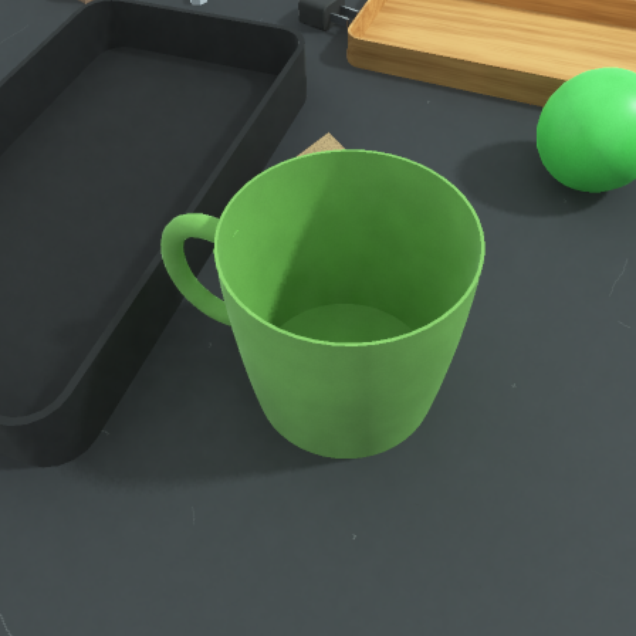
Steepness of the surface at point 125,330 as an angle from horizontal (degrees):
90°
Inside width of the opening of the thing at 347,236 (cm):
9.7 cm
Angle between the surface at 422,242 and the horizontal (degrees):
87°
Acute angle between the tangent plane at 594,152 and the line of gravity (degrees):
15°
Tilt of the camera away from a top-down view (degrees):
37°
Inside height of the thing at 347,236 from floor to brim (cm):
9.3 cm
